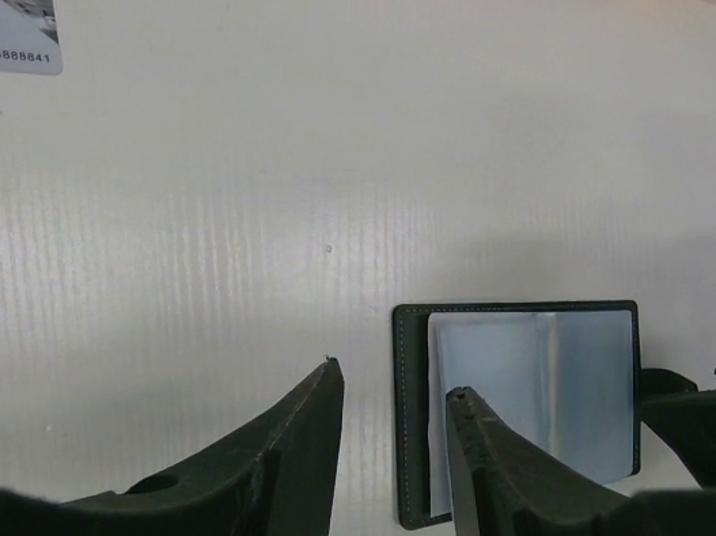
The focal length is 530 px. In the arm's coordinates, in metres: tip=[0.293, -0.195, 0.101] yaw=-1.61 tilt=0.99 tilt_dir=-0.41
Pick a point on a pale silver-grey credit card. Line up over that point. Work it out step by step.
Pale silver-grey credit card: at (19, 40)
Where the gripper would land: (305, 380)
Gap right in the image ≈ -0.099 m
Gap up in the image ≈ 0.119 m
Image right, in the arm's axes = (cos(yaw), sin(yaw)) = (cos(-1.61), sin(-1.61)) = (-0.039, -0.999)
Image up, in the arm's axes = (-sin(yaw), cos(yaw)) = (0.999, -0.039)
Move = gap right · image right + gap up · image up = -0.099 · (-0.039, -0.999) + 0.119 · (0.999, -0.039) = (0.123, 0.094) m
Goal = tip + move = (0.293, -0.195) + (0.123, 0.094) = (0.416, -0.101) m
Length of the move = √(0.123² + 0.094²) = 0.155 m
Lined up before the move (within 0.02 m)? 0.155 ≥ 0.02, so no
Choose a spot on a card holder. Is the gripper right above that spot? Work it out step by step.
Card holder: at (556, 365)
Where the gripper would land: (305, 380)
Gap right in the image ≈ 0.129 m
Gap up in the image ≈ 0.003 m
Image right, in the arm's axes = (cos(yaw), sin(yaw)) = (cos(-1.61), sin(-1.61)) = (-0.039, -0.999)
Image up, in the arm's axes = (-sin(yaw), cos(yaw)) = (0.999, -0.039)
Move = gap right · image right + gap up · image up = 0.129 · (-0.039, -0.999) + 0.003 · (0.999, -0.039) = (-0.002, -0.129) m
Goal = tip + move = (0.293, -0.195) + (-0.002, -0.129) = (0.291, -0.324) m
Length of the move = √((-0.002)² + (-0.129)²) = 0.129 m
Lined up (within 0.02 m)? 0.129 ≥ 0.02, so no
